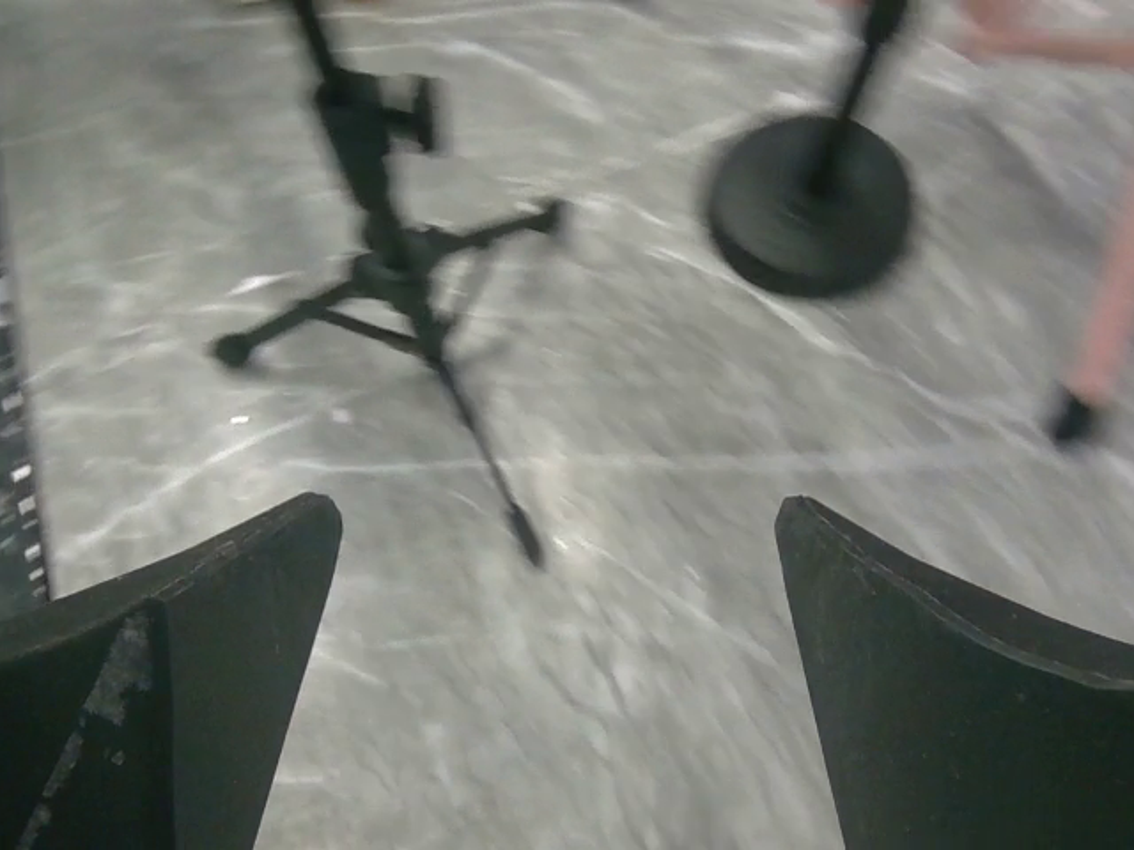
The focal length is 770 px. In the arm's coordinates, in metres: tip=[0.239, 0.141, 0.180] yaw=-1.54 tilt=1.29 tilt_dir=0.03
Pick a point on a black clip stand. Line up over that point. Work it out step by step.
Black clip stand: at (387, 275)
Where the gripper would land: (567, 646)
Gap right in the picture ≈ -0.064 m
Gap up in the picture ≈ 0.117 m
Picture right, in the arm's axes = (cos(yaw), sin(yaw)) = (cos(-1.54), sin(-1.54)) = (0.031, -1.000)
Picture up, in the arm's axes = (-sin(yaw), cos(yaw)) = (1.000, 0.031)
Move = gap right · picture right + gap up · picture up = -0.064 · (0.031, -1.000) + 0.117 · (1.000, 0.031) = (0.115, 0.068) m
Goal = tip + move = (0.239, 0.141) + (0.115, 0.068) = (0.354, 0.209) m
Length of the move = √(0.115² + 0.068²) = 0.134 m
Lined up before moving (within 0.02 m)? 0.134 ≥ 0.02, so no
